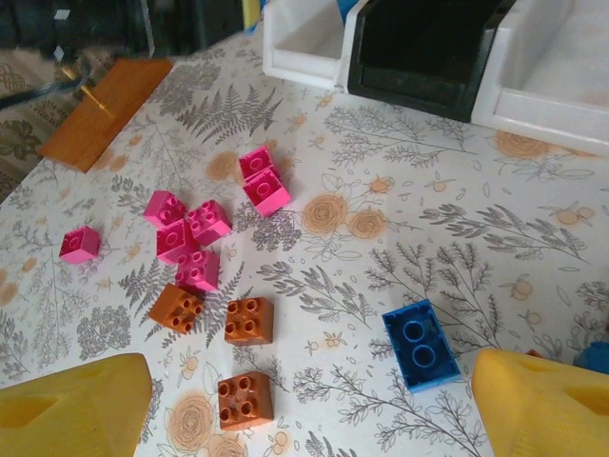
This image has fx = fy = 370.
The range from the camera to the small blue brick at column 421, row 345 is 222mm.
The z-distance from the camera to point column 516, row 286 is 241mm.
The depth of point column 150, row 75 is 553mm.
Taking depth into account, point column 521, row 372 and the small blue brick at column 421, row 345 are 154mm apart.
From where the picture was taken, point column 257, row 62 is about 489mm away.
